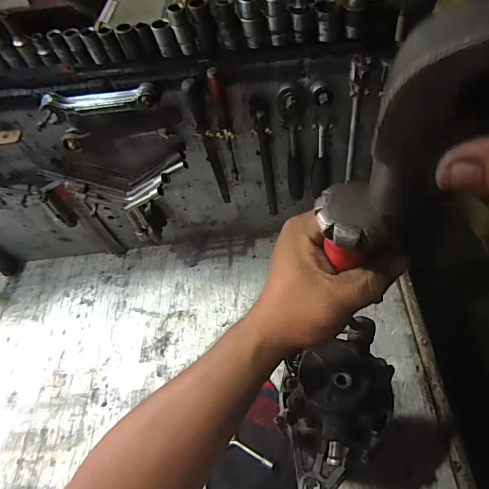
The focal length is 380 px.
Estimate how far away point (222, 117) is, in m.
0.59
